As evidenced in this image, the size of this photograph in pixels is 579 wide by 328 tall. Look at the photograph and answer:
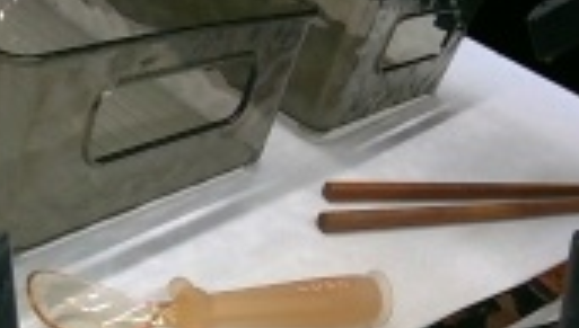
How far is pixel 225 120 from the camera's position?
301 mm

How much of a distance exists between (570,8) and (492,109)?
143 mm

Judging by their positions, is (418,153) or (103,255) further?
(418,153)

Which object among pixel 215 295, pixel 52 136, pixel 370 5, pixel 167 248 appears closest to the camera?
pixel 52 136

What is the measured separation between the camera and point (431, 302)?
0.30m

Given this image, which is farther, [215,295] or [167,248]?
[167,248]

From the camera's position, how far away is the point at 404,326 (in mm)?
278

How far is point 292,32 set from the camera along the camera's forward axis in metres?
0.30

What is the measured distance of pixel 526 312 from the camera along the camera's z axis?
0.973ft

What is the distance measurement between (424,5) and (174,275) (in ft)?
0.68

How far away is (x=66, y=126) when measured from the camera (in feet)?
0.74

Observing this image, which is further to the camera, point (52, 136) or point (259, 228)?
point (259, 228)

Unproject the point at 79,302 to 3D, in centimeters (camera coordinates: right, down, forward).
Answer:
(-6.9, 4.5, 23.4)

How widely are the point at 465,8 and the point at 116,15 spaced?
0.20m

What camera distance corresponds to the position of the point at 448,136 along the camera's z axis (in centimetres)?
43.7

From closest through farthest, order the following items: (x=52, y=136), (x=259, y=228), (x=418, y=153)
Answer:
(x=52, y=136)
(x=259, y=228)
(x=418, y=153)

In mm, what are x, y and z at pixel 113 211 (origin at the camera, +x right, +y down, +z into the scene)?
(-66, 18, 270)

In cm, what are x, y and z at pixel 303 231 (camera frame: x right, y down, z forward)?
(0.5, 2.9, 30.9)

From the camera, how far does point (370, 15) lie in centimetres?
34.9

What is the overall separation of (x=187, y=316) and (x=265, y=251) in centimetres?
6.2

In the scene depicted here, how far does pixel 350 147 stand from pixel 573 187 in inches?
5.06

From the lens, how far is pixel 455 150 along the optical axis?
425 mm

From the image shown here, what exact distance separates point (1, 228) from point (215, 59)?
95mm
